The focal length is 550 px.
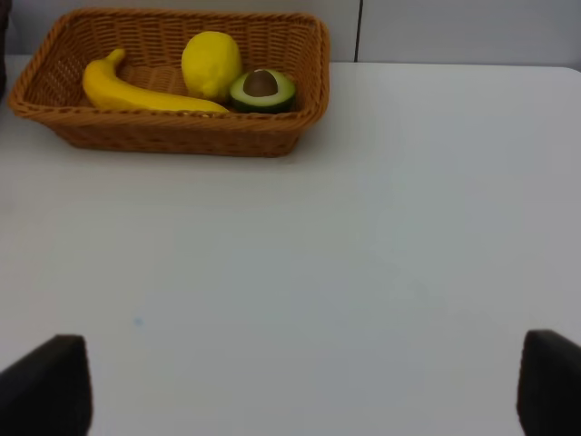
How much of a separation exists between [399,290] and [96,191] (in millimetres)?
293

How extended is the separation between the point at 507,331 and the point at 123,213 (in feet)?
1.107

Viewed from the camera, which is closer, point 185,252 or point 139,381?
point 139,381

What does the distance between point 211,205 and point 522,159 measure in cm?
30.9

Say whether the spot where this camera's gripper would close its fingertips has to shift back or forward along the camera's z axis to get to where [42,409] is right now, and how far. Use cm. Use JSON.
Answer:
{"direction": "back", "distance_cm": 2.2}

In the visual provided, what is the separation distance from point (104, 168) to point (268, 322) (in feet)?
0.793

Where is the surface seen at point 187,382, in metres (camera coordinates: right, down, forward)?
(-0.071, 0.113, 0.386)

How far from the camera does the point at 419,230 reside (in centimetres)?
48.3

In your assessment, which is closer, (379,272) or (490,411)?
(490,411)

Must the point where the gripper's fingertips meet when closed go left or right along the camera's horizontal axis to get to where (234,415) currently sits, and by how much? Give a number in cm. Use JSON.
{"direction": "left", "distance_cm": 4.1}

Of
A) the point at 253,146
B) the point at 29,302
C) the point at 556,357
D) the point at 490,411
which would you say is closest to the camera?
the point at 556,357

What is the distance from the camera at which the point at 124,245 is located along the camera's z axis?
0.471 m

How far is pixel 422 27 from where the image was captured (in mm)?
636

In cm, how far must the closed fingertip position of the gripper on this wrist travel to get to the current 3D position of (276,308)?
31.1

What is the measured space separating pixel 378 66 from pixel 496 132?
0.169 metres

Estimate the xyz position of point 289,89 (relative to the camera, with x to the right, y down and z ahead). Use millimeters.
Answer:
(0, -130, 540)

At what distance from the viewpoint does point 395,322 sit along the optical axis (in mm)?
419

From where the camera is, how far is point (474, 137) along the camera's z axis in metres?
0.571

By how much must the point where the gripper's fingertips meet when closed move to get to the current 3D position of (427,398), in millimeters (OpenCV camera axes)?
(90, 90, 258)

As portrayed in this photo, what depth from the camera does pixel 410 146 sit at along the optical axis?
0.562m

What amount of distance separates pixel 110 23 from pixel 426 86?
367 mm

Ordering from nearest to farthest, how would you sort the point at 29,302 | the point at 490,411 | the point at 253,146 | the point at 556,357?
the point at 556,357, the point at 490,411, the point at 29,302, the point at 253,146

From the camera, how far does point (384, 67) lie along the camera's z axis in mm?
665

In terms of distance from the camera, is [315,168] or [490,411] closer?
[490,411]

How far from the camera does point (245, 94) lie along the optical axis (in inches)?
21.06

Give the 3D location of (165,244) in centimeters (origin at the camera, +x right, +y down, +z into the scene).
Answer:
(-10.6, 2.0, 47.2)

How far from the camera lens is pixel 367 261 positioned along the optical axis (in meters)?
0.459
